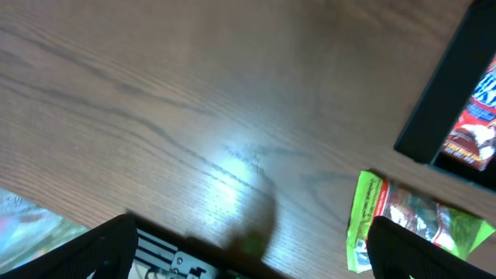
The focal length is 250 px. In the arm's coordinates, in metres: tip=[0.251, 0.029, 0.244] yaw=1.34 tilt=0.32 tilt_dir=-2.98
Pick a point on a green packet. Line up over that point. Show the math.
Green packet: at (453, 229)
Spot straight below the gripper: (272, 135)
Error right in the image ~ 0.223 m
Error up in the image ~ -0.104 m
Image right, in the arm's axes = (cos(yaw), sin(yaw)) = (cos(1.34), sin(1.34)) = (0.229, 0.973)
Image up, in the arm's axes = (-sin(yaw), cos(yaw)) = (-0.973, 0.229)
Move = error right * image right + error up * image up = 0.223 * (0.229, 0.973) + (-0.104) * (-0.973, 0.229) = (0.152, 0.193) m
New position = tip + move = (0.251, 0.029) + (0.152, 0.193) = (0.403, 0.222) m
Length of the move = sqrt(0.152**2 + 0.193**2) = 0.246 m
Lined up already (within 0.02 m)? 0.246 >= 0.02, so no
